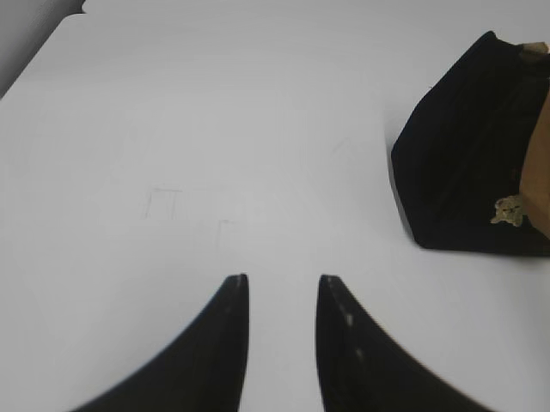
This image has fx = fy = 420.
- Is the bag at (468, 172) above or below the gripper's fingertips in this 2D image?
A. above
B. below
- A. above
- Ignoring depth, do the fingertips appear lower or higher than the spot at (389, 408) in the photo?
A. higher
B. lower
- A. higher
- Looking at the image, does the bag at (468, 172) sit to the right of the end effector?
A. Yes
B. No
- A. Yes
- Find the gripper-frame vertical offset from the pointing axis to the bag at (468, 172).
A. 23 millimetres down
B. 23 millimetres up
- A. 23 millimetres down
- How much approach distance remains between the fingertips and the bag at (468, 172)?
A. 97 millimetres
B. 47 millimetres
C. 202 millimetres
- C. 202 millimetres
